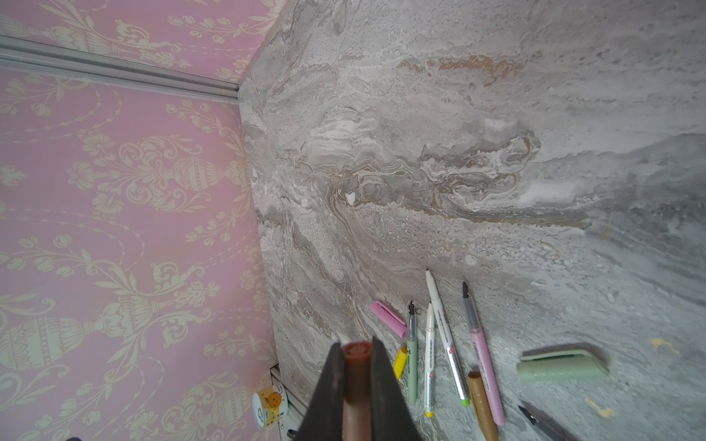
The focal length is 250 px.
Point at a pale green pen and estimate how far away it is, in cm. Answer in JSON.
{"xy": [412, 363], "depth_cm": 29.2}
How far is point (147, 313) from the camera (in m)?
0.539
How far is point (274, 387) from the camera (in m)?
0.635
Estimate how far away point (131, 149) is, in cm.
54.5
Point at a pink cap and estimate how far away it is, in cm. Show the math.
Pixel: (388, 319)
Edges: (373, 302), (407, 333)
Apparent span = √((407 − 373)² + (333 − 302)²) = 46 px
Physical span ≈ 5.6 cm
Depth = focal length × physical span / apparent span = 250 × 5.6 / 46 = 30.4 cm
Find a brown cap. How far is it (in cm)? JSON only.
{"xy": [357, 381], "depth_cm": 8.5}
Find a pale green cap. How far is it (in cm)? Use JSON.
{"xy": [562, 366], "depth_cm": 18.5}
